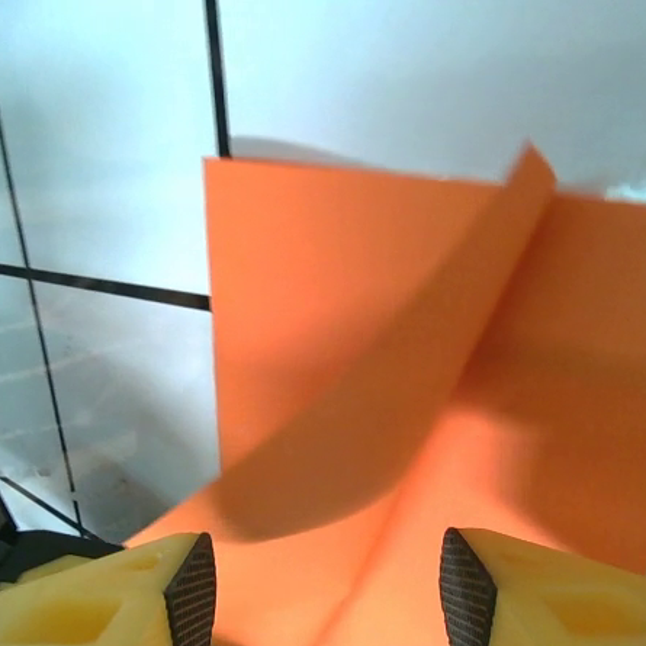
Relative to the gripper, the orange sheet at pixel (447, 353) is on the right.
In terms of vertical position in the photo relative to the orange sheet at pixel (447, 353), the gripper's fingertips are further down.
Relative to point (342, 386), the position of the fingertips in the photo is lower.
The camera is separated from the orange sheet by 3.8 inches.
